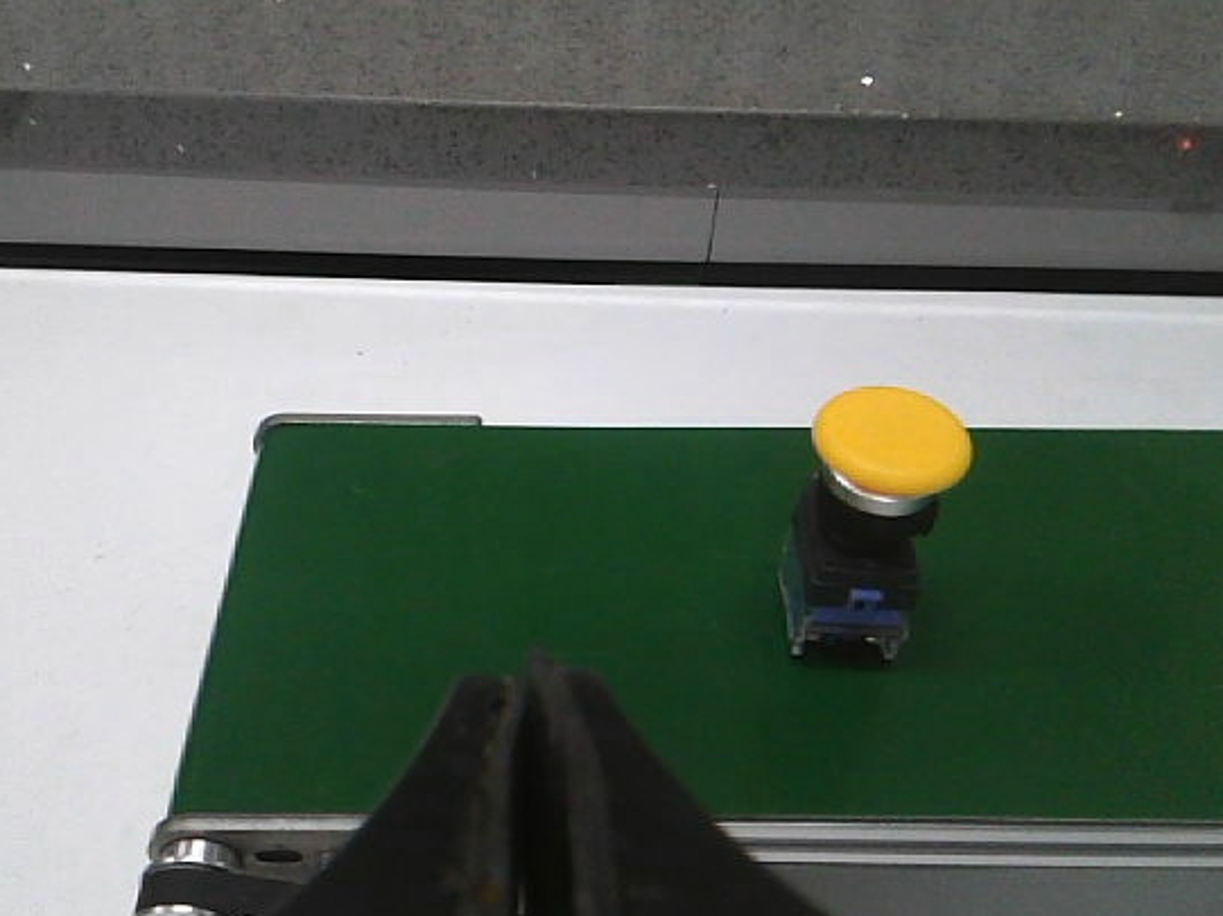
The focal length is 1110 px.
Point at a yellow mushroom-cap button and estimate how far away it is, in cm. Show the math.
Pixel: (891, 439)
Edges: (814, 442), (970, 442)
Size in pixels = 970 − 814 = 156 px
Actual size ≈ 3.7 cm
Depth = focal length × actual size / size in pixels = 1110 × 3.7 / 156 = 26.3 cm
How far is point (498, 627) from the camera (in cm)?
32.8
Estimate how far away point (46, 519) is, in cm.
44.9
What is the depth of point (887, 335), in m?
0.54
